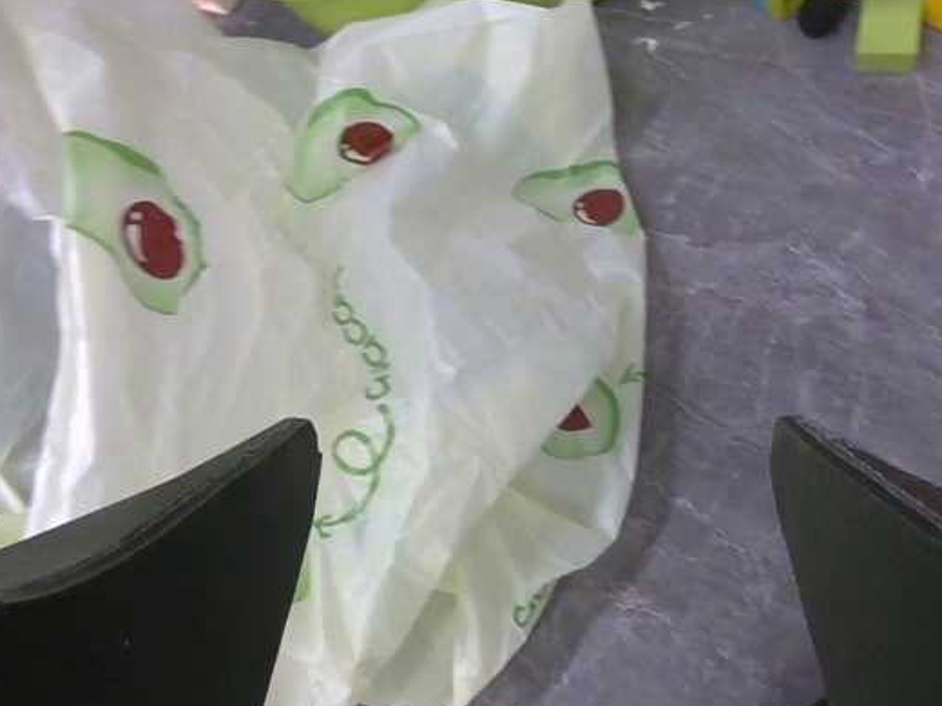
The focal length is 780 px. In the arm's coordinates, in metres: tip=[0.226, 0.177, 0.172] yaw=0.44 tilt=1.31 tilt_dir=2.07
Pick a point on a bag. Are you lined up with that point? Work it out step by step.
Bag: at (230, 232)
Going straight down, the gripper lands at: (650, 558)
Offset right in the image ≈ -0.120 m
Offset up in the image ≈ 0.093 m
Image right, in the arm's axes = (cos(yaw), sin(yaw)) = (cos(0.44), sin(0.44)) = (0.905, 0.426)
Image up, in the arm's axes = (-sin(yaw), cos(yaw)) = (-0.426, 0.905)
Move = offset right * image right + offset up * image up = -0.120 * (0.905, 0.426) + 0.093 * (-0.426, 0.905) = (-0.148, 0.033) m
Target = tip + move = (0.226, 0.177) + (-0.148, 0.033) = (0.078, 0.210) m
Length of the move = sqrt((-0.148)^2 + 0.033^2) = 0.152 m
Lined up (within 0.02 m)? 0.152 >= 0.02, so no
